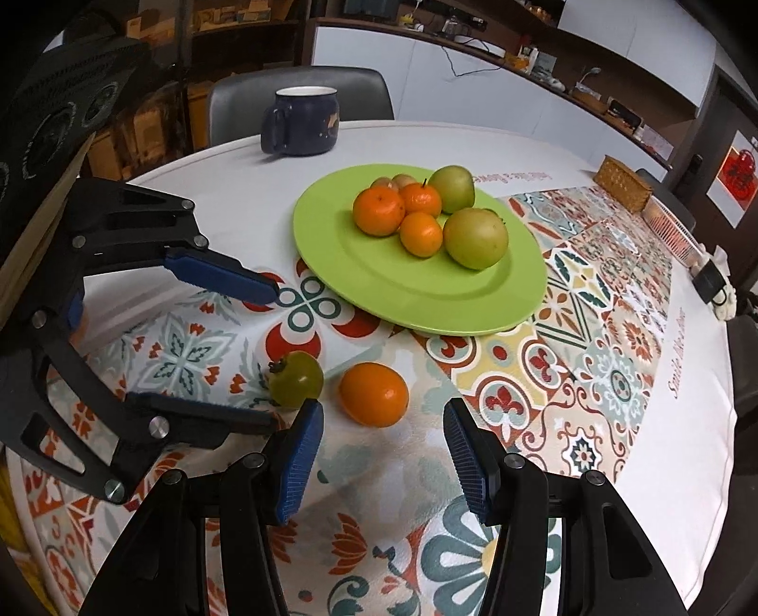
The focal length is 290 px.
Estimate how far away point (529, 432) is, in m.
0.159
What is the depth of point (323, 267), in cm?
18.2
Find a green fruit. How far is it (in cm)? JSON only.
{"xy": [474, 236], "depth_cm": 19.7}
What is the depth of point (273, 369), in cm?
13.6
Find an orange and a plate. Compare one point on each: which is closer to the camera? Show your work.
Orange: pixel (372, 392), depth ~ 13.3 cm
Plate: pixel (435, 296), depth ~ 20.1 cm
Depths: 13.3 < 20.1
Closer to the camera: orange
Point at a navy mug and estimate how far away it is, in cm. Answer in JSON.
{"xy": [301, 125], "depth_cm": 27.4}
